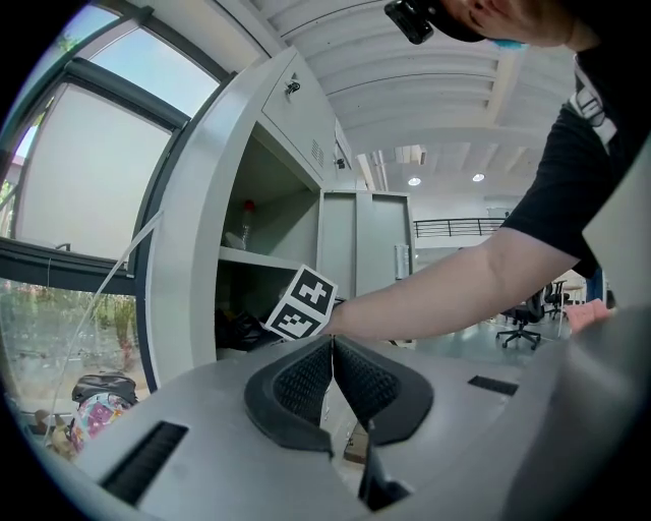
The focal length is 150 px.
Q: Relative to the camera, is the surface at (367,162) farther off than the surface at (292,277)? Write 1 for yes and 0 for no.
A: 1
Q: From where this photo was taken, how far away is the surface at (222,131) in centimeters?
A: In this image, the depth of the surface at (222,131) is roughly 16.3cm.
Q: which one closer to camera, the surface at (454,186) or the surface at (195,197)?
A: Of the surface at (454,186) and the surface at (195,197), the shallower in depth is the surface at (195,197).
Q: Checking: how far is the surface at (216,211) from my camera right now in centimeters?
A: The camera sees the surface at (216,211) at a depth of 15.2cm.
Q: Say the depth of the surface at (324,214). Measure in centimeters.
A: The surface at (324,214) sits 41.0cm from the camera.
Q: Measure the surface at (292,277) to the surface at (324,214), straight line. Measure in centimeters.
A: The distance separating the surface at (292,277) and the surface at (324,214) is roughly 19.8cm.
